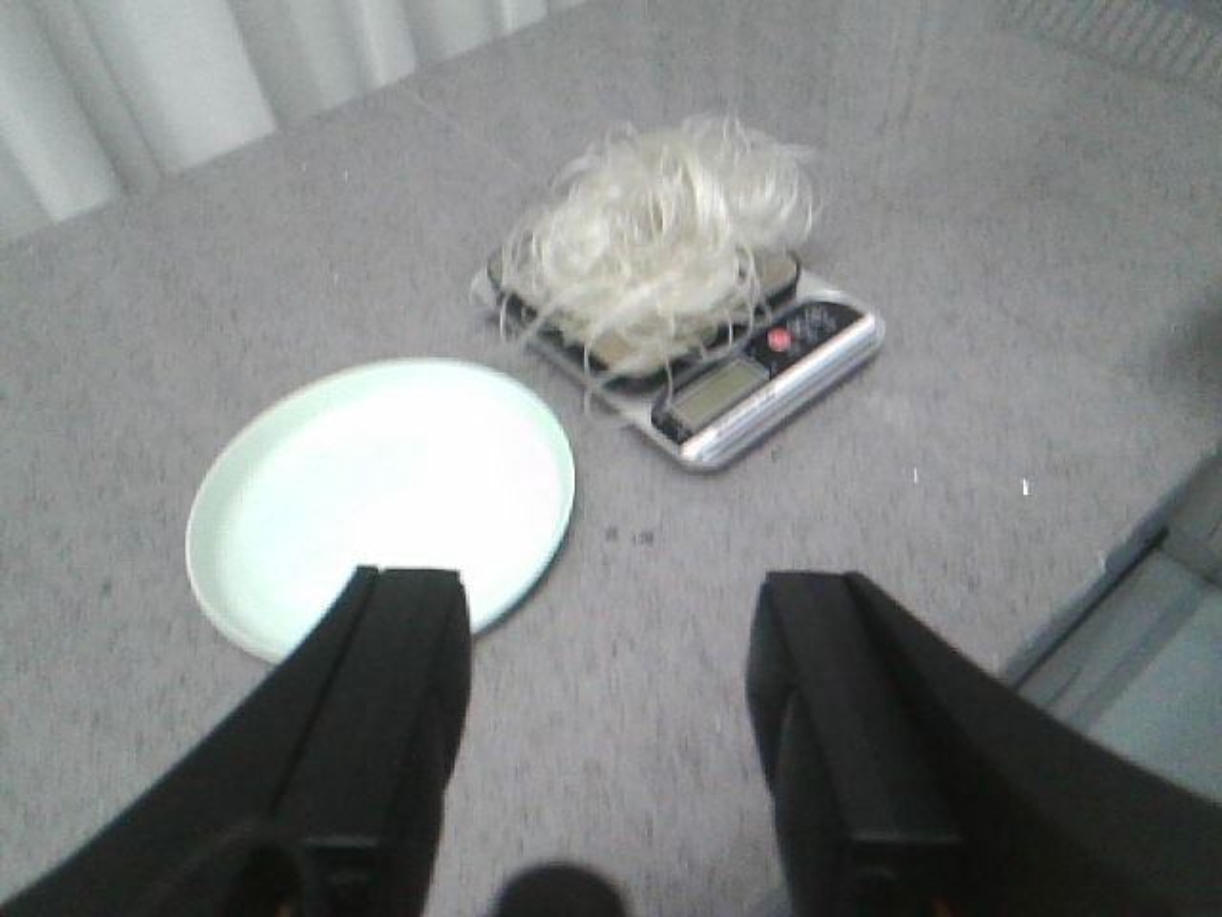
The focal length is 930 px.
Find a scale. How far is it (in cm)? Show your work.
Pixel: (718, 400)
Edge pixels: (609, 404), (880, 317)
Size in the image = √((880 - 609)² + (404 - 317)²) = 285 px
Physical size ≈ 15.5 cm
Depth = focal length · physical size / size in the image = 930 · 15.5 / 285 = 50.6 cm
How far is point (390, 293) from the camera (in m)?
0.584
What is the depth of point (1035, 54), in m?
0.720
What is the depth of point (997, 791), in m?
0.073
